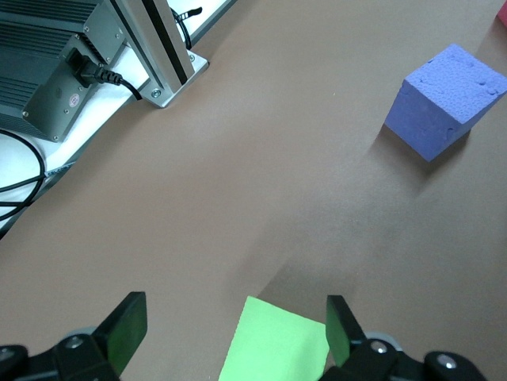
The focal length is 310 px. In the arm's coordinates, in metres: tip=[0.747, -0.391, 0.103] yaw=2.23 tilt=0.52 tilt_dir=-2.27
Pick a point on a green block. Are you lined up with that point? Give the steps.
Green block: pixel (277, 345)
Spot straight below the gripper: (248, 313)
Error right in the image: about 0.019 m
Error up in the image: about -0.020 m
Image right, in the arm's axes = (cos(yaw), sin(yaw)) = (cos(2.23), sin(2.23)) = (-0.612, 0.790)
Image up, in the arm's axes = (-sin(yaw), cos(yaw)) = (-0.790, -0.612)
Move = error right * image right + error up * image up = 0.019 * (-0.612, 0.790) + (-0.020) * (-0.790, -0.612) = (0.004, 0.027) m
New position = tip + move = (0.747, -0.391) + (0.004, 0.027) = (0.751, -0.364) m
Distance to move = sqrt(0.004^2 + 0.027^2) = 0.027 m
Lined up (within 0.02 m)? 0.027 >= 0.02, so no
